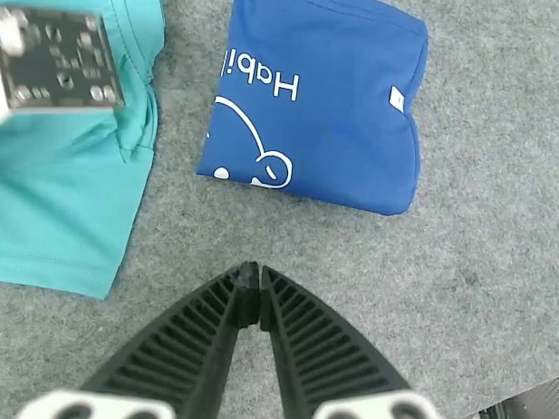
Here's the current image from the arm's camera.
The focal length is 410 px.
which farther pixel (42, 404) or pixel (515, 309): Pixel (515, 309)
dist pixel (257, 59) to pixel (106, 4): 98 millimeters
camera depth of pixel (324, 105): 294 millimeters
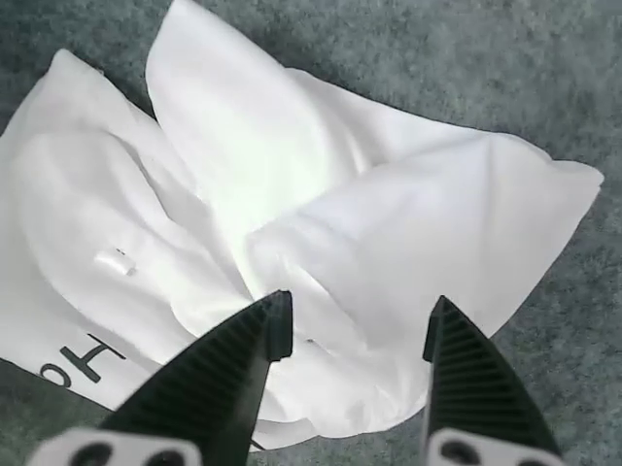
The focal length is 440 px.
which farther pixel (326, 42) or pixel (13, 387): Pixel (13, 387)
dist pixel (550, 27) to pixel (468, 61): 37 millimeters
camera depth of pixel (550, 27): 187 millimeters
